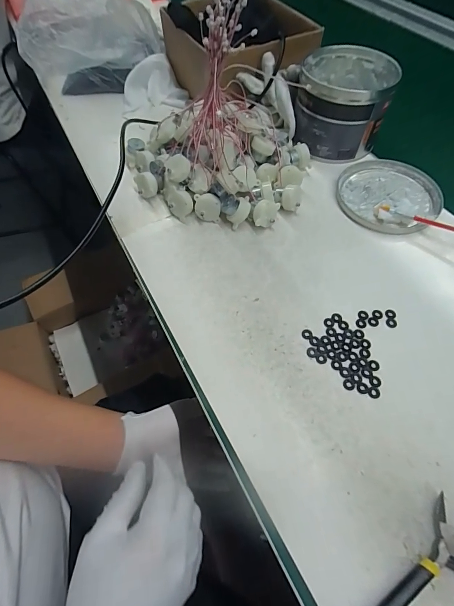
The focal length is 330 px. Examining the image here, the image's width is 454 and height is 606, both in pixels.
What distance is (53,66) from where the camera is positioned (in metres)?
0.496

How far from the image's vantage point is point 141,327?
0.991 metres

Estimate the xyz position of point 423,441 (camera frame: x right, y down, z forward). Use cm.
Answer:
(16.5, 11.6, 28.3)

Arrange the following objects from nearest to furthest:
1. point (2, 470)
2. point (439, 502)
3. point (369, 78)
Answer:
point (439, 502)
point (2, 470)
point (369, 78)

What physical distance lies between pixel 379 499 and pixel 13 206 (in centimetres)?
159.9

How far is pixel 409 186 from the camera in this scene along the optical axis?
1.432 ft

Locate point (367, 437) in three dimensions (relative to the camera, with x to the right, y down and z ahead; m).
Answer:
(0.119, 0.113, 0.286)

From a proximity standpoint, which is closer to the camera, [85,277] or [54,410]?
[54,410]

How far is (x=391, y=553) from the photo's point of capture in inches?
9.74

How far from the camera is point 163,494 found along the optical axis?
280 millimetres

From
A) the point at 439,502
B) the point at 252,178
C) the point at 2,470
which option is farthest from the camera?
the point at 252,178

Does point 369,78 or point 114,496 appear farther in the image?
point 369,78

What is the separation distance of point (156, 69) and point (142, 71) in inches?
0.99

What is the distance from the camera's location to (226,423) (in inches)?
11.53

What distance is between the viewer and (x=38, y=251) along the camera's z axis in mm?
1277

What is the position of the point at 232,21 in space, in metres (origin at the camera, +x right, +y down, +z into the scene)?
(0.005, -0.267, 0.295)

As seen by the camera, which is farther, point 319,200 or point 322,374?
point 319,200

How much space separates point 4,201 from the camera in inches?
52.41

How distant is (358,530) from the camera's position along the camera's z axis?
0.833ft

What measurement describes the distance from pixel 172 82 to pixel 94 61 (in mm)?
128

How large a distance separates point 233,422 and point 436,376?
19.8 cm

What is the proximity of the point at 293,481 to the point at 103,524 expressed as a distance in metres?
0.157

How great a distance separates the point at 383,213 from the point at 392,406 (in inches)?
9.14
